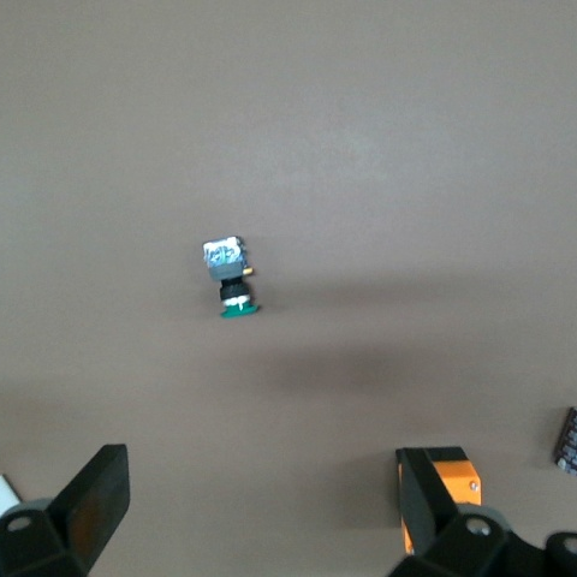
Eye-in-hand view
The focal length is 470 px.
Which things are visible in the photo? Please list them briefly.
A green-capped push button, an orange and black object, a dark object at the right edge, a white object at the left edge, and two black gripper fingers.
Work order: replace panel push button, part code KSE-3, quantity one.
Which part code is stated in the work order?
The part code stated in the work order is KSE-3.
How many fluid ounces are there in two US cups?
There are 16 US fluid ounces in two US cups.
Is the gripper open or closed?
Open.
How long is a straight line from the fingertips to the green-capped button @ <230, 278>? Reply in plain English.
My estimate: 310 mm.
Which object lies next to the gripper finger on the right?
An orange and black object.
